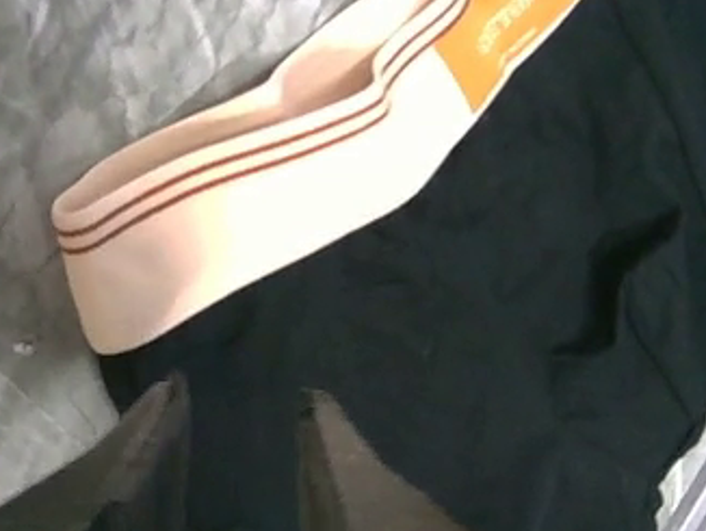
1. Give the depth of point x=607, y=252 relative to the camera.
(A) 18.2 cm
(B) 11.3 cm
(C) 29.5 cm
C
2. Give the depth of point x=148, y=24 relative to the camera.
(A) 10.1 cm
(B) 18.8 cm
B
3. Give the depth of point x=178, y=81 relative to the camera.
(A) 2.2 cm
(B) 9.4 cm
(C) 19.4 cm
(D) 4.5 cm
C
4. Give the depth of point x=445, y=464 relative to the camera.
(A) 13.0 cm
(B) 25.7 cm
B
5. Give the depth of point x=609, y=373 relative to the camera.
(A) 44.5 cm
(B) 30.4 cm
B
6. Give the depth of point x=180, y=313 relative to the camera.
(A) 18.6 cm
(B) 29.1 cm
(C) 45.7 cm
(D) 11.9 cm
A
